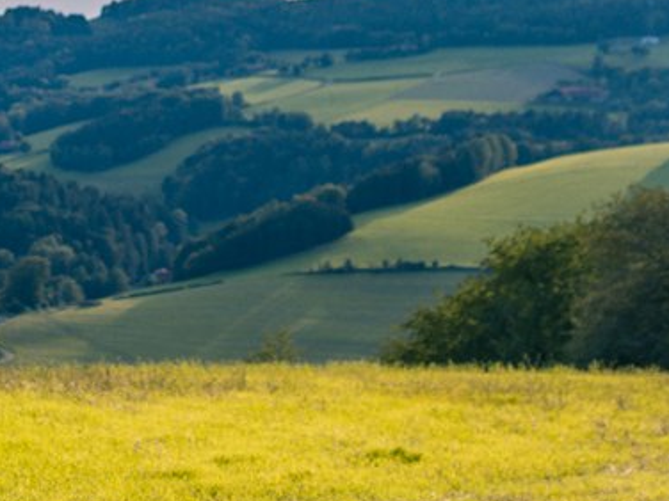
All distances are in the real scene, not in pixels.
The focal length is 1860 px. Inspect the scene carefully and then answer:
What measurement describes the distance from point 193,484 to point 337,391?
11.1m

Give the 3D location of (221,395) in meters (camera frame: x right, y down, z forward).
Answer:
(-1.64, 2.08, 26.68)

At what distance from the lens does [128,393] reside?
87.0ft

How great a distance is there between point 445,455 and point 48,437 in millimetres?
4252

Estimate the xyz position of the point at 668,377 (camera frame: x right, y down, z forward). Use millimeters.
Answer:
(5689, 2227, 33731)

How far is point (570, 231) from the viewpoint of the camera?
71328mm

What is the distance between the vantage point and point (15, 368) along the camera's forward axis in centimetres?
2984

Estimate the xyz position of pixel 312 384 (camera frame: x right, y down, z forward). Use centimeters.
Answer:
(-38, 208, 2902)

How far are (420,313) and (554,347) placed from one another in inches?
244

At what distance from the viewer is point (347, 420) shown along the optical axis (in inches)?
948

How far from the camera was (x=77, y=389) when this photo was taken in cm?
2627

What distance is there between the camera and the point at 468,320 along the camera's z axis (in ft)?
224

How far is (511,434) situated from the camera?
76.7ft

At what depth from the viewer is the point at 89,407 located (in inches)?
943

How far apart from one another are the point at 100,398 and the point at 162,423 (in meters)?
3.37

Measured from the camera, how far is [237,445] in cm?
2018

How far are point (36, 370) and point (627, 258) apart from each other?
34932 mm
